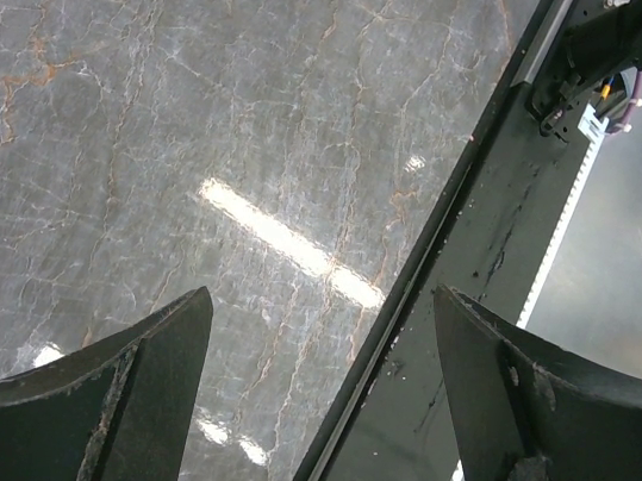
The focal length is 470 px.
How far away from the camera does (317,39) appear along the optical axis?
1.258 ft

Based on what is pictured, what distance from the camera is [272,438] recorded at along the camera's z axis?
0.35 m

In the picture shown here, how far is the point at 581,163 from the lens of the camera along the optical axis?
510 millimetres

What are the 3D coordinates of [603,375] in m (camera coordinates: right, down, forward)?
(0.048, 0.023, 0.078)

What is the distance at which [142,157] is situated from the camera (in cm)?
32.1

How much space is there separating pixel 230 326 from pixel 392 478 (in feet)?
0.63

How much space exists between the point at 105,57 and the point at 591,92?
501 mm

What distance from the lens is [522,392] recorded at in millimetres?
81

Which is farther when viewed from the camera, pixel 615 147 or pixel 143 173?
pixel 615 147

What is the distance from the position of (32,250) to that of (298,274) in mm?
180

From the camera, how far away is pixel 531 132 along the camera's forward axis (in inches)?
18.98

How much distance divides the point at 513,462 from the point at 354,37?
38.1cm

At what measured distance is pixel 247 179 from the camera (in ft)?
1.15

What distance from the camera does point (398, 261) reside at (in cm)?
40.5

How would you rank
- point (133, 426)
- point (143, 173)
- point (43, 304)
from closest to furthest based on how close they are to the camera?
point (133, 426) < point (43, 304) < point (143, 173)

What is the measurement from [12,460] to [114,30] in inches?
12.94

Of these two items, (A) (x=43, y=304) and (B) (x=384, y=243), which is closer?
(A) (x=43, y=304)

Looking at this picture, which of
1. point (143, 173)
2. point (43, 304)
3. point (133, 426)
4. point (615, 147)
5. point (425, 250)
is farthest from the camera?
point (615, 147)

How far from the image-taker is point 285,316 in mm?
358

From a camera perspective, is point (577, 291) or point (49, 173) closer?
point (49, 173)

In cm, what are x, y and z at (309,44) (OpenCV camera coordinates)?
(-1.0, -16.0, 38.0)

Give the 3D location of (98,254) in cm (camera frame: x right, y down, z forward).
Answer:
(-14.6, 0.9, 30.6)

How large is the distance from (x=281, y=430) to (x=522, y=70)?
42.2 cm
